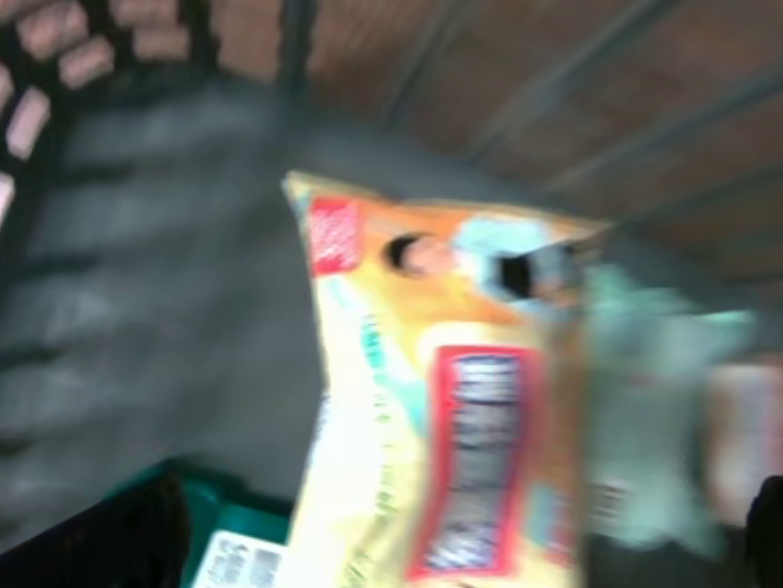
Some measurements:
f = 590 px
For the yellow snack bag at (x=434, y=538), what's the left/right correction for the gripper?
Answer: 1.0 cm to the left
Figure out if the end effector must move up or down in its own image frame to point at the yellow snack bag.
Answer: down
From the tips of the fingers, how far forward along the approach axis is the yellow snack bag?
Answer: approx. 8.0 cm
